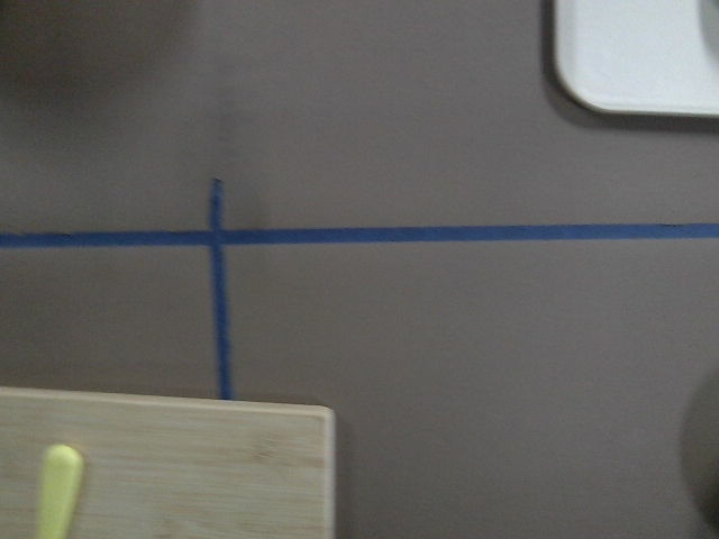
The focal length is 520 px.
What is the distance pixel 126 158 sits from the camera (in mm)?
350

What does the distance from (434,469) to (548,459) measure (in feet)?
0.250

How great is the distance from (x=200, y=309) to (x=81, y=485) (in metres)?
0.136

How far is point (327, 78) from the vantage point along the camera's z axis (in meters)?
0.349

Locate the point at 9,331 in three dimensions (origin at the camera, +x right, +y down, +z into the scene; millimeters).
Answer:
(-236, 40, 351)

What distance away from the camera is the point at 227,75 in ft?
1.149

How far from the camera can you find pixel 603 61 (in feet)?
1.128

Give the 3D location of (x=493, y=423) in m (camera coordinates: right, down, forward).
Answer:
(0.089, 0.100, 0.347)

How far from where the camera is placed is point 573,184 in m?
0.347

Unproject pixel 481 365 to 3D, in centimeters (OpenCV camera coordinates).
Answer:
(8.1, 6.2, 34.7)

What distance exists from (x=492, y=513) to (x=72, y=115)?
1.269 feet

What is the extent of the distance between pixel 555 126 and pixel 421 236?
11.5cm

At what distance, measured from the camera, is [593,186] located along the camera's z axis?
0.346 metres

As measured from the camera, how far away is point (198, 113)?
350mm

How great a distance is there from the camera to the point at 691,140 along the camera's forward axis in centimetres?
34.6

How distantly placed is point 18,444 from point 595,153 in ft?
1.393

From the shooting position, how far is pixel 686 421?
0.345 m

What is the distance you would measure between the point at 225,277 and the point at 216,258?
0.014 metres
